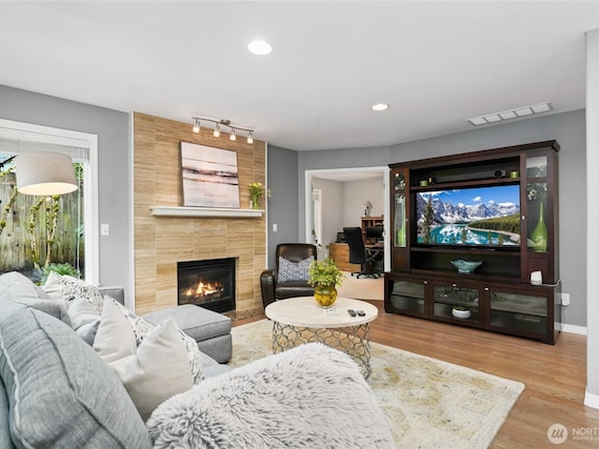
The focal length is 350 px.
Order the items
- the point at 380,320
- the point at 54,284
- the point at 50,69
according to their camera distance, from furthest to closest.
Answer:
the point at 380,320 → the point at 50,69 → the point at 54,284

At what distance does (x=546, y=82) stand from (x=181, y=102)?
339cm

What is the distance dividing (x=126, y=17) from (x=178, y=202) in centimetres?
239

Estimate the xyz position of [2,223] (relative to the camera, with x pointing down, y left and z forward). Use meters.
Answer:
(-0.01, 2.68, 3.21)

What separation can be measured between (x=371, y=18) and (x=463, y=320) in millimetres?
3414

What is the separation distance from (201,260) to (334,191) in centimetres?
573

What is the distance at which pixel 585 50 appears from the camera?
7.61 feet

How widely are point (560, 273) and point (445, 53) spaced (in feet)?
9.67

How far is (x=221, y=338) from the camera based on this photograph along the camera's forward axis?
2.91 meters

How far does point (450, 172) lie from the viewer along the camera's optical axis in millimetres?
4568

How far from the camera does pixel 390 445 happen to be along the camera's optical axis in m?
0.99

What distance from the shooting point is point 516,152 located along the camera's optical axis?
375 centimetres

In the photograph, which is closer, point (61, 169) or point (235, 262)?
point (61, 169)

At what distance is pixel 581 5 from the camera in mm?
1930

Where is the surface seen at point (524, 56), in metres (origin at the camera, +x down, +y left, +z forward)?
(-1.24, -1.66, 2.51)

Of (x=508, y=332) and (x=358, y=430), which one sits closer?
(x=358, y=430)

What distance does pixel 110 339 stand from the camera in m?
1.25

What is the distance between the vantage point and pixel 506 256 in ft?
13.6

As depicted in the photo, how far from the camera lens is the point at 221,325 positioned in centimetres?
288

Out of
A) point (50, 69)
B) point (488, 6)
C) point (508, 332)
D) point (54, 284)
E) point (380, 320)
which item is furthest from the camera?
point (380, 320)

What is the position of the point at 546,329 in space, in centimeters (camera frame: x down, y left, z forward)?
(107, -251, 347)

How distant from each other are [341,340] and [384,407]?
1.24 metres

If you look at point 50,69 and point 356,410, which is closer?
point 356,410
